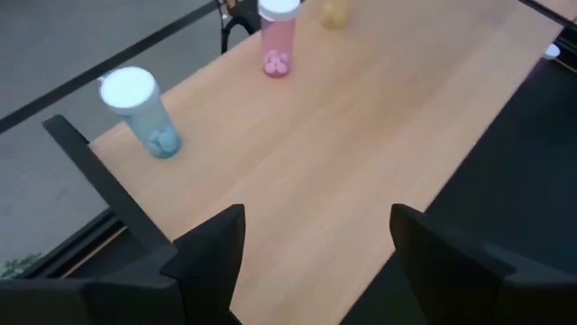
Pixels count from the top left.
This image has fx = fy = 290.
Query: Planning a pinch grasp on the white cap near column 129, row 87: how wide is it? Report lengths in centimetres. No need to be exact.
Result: ~3 centimeters
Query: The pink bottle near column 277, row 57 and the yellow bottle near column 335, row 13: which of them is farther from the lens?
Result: the yellow bottle
